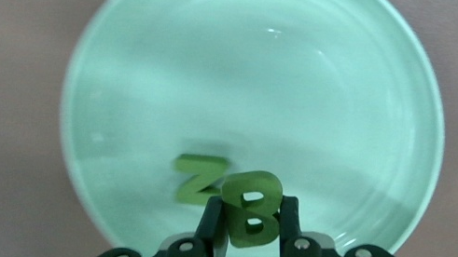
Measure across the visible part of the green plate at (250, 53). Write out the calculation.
Physical size ≈ 19.5 cm
Opposite edges: (63, 103), (439, 94)
Size in the image = √((439 - 63)² + (103 - 94)²) = 376 px
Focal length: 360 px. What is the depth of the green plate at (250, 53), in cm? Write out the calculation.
Depth = focal length · physical size / size in the image = 360 · 19.5 / 376 = 18.7 cm
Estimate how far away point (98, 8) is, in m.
0.205
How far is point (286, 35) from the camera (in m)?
0.197
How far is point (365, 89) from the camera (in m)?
0.199
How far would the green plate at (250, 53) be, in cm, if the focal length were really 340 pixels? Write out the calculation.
Depth = focal length · physical size / size in the image = 340 · 19.5 / 376 = 17.6 cm
